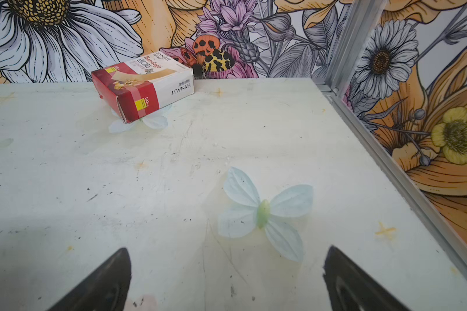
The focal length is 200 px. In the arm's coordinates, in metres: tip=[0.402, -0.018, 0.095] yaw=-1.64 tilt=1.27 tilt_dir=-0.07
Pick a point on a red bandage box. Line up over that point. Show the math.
Red bandage box: at (138, 85)
Spot straight below the gripper: (224, 299)
Offset right in the picture ≈ -0.132 m
Offset up in the picture ≈ 0.242 m
Picture right, in the arm's axes = (cos(yaw), sin(yaw)) = (cos(-1.64), sin(-1.64)) = (-0.069, -0.998)
Picture up, in the arm's axes = (-sin(yaw), cos(yaw)) = (0.998, -0.069)
Move = offset right · picture right + offset up · picture up = -0.132 · (-0.069, -0.998) + 0.242 · (0.998, -0.069) = (0.251, 0.115) m
Goal = tip + move = (0.402, -0.018) + (0.251, 0.115) = (0.653, 0.097) m
Distance to move = √(0.251² + 0.115²) = 0.276 m
Lined up before moving (within 0.02 m)? 0.276 ≥ 0.02, so no
